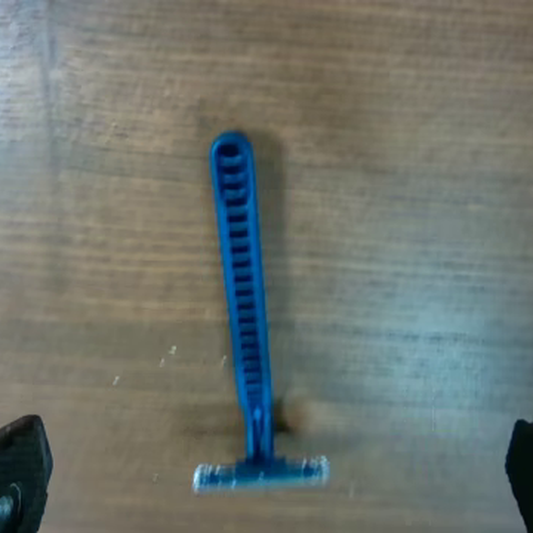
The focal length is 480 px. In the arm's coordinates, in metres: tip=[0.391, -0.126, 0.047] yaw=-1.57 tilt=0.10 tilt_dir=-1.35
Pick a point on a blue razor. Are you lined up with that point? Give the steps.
Blue razor: pixel (262, 471)
Going straight down, the gripper lands at: (272, 308)
Offset right in the image: about -0.004 m
Offset up in the image: about -0.052 m
Image right, in the arm's axes = (cos(yaw), sin(yaw)) = (cos(-1.57), sin(-1.57)) = (0.001, -1.000)
Image up, in the arm's axes = (-sin(yaw), cos(yaw)) = (1.000, 0.001)
Move = offset right * image right + offset up * image up = -0.004 * (0.001, -1.000) + (-0.052) * (1.000, 0.001) = (-0.052, 0.004) m
Goal = tip + move = (0.391, -0.126) + (-0.052, 0.004) = (0.339, -0.122) m
Length of the move = sqrt((-0.052)^2 + 0.004^2) = 0.052 m
Lined up (within 0.02 m)? 0.052 >= 0.02, so no
